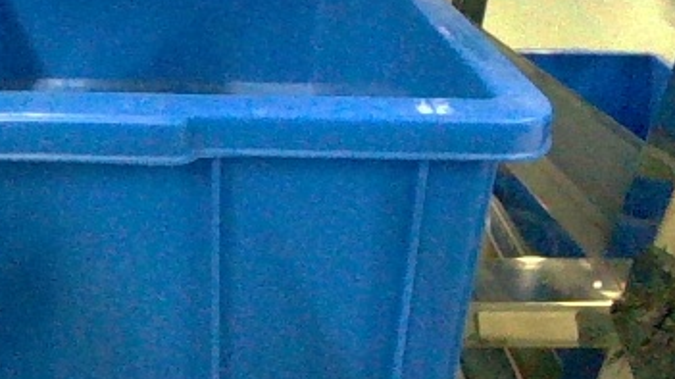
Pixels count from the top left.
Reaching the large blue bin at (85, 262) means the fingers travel 6.1 centimetres to the left, 11.1 centimetres down and 11.7 centimetres forward.
